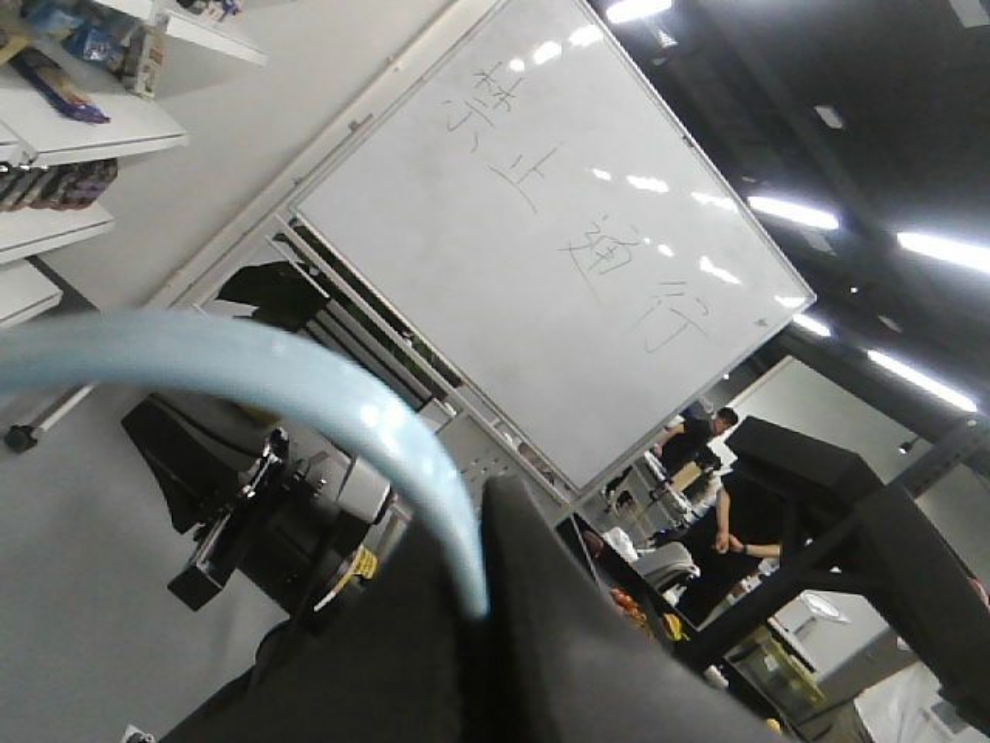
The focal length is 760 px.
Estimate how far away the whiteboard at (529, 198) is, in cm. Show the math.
Real span ~ 115.2 cm
Edge pixels: (419, 86), (711, 384)
Apparent span = sqrt((711 - 419)**2 + (384 - 86)**2) = 417 px
Distance from the camera = focal length * real span / apparent span = 760 * 115.2 / 417 = 210.0 cm
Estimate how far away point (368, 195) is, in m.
1.960
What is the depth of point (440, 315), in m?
2.071
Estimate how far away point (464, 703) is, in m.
0.086
